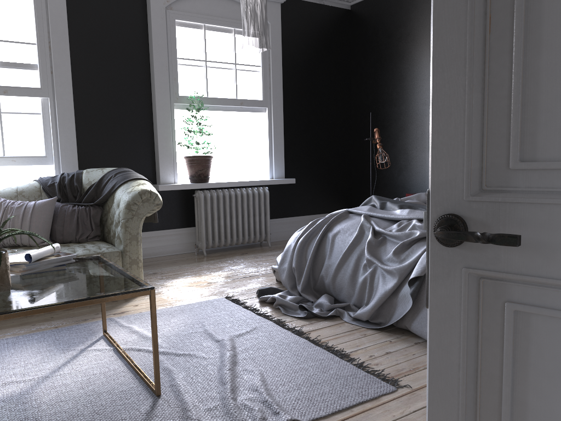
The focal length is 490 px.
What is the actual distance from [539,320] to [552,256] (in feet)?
0.49

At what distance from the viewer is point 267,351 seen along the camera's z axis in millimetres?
2970

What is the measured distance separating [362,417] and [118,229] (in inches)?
117

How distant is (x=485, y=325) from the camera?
113 centimetres

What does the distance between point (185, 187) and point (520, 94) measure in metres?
5.24

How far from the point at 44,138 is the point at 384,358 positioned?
4.36m

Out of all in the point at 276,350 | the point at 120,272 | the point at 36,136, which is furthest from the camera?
the point at 36,136

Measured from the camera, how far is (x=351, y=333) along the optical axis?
327 centimetres

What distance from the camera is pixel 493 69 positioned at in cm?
106

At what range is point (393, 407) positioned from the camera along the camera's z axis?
228cm

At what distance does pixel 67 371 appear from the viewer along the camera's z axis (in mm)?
2746

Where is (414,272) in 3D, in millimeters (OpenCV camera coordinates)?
(861, 337, 3122)

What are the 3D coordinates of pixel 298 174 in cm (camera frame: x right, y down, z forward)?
(27, -68, 726)

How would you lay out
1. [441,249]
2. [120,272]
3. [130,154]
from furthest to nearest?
[130,154], [120,272], [441,249]

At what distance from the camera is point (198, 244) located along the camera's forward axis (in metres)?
6.17

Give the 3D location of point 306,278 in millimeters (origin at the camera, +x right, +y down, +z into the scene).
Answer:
(211, 474, 3939)

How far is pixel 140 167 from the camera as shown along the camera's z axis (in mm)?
5951

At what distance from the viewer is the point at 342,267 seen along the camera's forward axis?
3.78m

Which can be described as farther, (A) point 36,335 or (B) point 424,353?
(A) point 36,335

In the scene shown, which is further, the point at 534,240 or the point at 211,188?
the point at 211,188

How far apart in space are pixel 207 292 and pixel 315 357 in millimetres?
1761

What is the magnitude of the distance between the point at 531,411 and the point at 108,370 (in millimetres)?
2315

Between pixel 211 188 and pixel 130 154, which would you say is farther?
pixel 211 188
